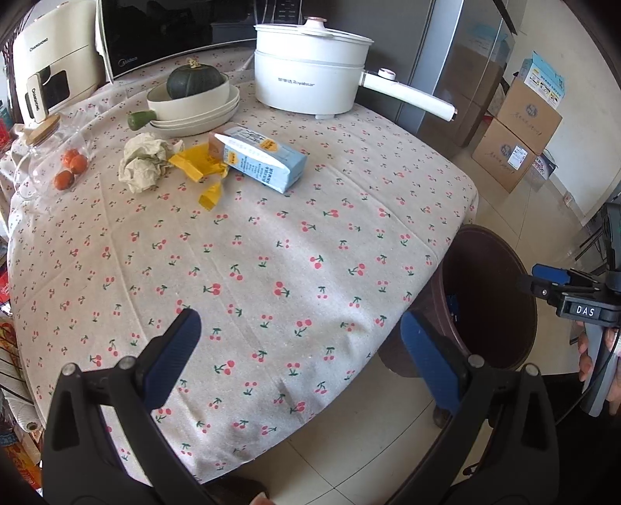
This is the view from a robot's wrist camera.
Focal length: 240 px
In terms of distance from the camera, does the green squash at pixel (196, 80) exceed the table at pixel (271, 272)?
Yes.
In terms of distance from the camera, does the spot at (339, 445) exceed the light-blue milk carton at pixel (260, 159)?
Yes.
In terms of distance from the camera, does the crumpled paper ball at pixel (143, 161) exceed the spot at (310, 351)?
Yes.
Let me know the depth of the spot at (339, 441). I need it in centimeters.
It's 37.0cm away.
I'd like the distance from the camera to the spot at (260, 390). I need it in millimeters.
The depth is 161mm.
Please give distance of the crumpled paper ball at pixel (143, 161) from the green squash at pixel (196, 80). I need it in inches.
They're about 6.4in apart.
